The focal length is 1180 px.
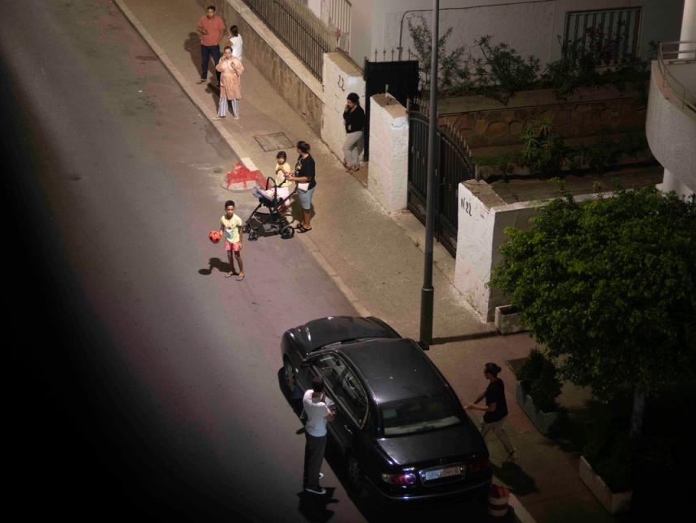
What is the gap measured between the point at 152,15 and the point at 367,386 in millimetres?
19642

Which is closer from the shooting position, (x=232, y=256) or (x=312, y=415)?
(x=312, y=415)

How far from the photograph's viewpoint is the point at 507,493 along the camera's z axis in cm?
1480

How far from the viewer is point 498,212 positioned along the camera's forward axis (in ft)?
60.5

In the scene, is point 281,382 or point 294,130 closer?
point 281,382

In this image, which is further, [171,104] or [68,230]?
[171,104]

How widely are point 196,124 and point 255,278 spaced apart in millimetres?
7112

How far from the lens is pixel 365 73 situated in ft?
78.8

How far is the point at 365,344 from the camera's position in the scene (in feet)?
53.0

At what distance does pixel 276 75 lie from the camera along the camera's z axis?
28.1 metres

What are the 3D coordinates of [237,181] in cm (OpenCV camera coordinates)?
(-223, -160, 2372)

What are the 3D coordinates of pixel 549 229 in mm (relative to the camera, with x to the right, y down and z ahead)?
(2613, -418, 15300)

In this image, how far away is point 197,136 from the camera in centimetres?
2604

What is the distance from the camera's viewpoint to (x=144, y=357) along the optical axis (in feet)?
59.3

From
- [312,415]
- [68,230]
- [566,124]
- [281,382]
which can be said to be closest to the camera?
[312,415]

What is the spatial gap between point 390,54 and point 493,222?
780 cm

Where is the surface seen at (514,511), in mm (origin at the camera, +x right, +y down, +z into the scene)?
(2119, 3173, 15023)

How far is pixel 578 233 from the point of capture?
15063 millimetres

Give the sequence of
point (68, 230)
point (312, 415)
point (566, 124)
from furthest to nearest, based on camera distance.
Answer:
point (566, 124) → point (68, 230) → point (312, 415)

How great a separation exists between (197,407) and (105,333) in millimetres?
2590

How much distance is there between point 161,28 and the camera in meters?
31.4

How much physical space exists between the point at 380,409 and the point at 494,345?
176 inches

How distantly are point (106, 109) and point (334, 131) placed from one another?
551 centimetres
